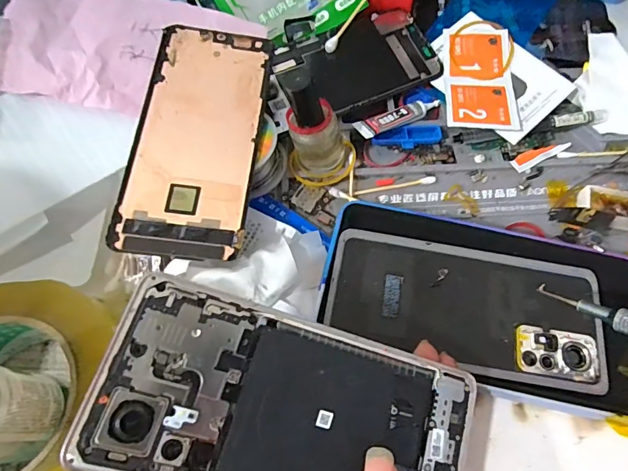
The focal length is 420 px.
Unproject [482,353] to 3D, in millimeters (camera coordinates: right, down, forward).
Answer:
(94, 66, 226)

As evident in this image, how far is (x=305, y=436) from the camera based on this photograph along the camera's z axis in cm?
17.6

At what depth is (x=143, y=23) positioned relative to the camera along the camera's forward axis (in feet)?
0.967

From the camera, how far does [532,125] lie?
0.943 feet

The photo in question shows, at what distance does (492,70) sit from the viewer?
1.007 ft

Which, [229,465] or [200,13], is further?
[200,13]

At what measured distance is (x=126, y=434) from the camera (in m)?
0.161

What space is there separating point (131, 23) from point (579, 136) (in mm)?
327

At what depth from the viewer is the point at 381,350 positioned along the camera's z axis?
0.195 meters

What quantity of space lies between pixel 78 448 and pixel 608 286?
278 millimetres

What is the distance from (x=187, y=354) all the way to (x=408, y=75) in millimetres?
251

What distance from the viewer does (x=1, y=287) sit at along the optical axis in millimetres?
235

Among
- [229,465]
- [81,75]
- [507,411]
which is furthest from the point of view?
[81,75]

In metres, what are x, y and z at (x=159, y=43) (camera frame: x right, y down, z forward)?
(-0.102, -0.128, 0.292)

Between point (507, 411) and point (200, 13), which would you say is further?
point (200, 13)

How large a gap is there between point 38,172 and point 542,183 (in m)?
0.327

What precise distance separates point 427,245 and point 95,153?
21.0cm

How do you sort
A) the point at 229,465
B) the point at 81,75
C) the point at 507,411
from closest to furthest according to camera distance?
the point at 229,465 < the point at 507,411 < the point at 81,75

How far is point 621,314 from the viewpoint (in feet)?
0.648

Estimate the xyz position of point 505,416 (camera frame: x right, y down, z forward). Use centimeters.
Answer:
(10.7, 10.1, 22.5)

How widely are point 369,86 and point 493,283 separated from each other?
6.89 inches

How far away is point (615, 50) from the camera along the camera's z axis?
0.308 metres

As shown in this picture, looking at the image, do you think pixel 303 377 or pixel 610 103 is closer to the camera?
pixel 303 377
